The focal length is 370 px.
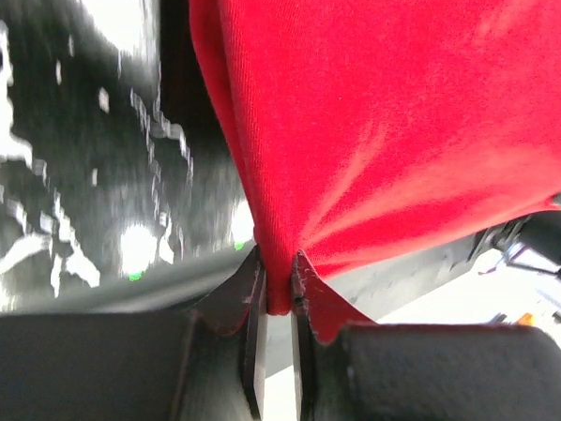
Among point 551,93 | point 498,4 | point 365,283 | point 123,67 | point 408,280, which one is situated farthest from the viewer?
point 408,280

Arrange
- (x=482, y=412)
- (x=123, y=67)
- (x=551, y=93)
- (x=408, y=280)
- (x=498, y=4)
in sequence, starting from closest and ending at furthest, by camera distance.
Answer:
(x=482, y=412) → (x=123, y=67) → (x=498, y=4) → (x=551, y=93) → (x=408, y=280)

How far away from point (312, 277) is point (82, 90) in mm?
97

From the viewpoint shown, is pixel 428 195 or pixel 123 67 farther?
pixel 428 195

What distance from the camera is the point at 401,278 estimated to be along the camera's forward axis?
0.353 metres

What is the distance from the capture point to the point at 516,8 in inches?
6.80

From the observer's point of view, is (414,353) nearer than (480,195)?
Yes

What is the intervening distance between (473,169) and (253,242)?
0.131 m

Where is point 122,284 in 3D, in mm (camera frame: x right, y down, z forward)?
(-76, 36, 175)

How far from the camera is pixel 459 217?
0.695 feet

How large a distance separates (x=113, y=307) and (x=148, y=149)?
0.085 metres

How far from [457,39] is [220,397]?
0.588 feet

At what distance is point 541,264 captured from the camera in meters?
0.435

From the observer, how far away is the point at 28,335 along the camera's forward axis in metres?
0.034

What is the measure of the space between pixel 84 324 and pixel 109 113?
114 millimetres

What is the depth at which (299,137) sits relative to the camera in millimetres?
148

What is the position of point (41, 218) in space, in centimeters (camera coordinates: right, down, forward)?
(-9.0, 0.3, 13.7)

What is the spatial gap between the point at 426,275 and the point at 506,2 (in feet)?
0.909

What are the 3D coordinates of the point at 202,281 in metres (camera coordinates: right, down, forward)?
(-0.044, 0.040, 0.206)

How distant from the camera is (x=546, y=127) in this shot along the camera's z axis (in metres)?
0.209

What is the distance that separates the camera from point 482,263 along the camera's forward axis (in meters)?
0.472

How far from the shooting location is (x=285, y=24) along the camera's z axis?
13.0 centimetres

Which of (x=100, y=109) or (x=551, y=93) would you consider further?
(x=551, y=93)
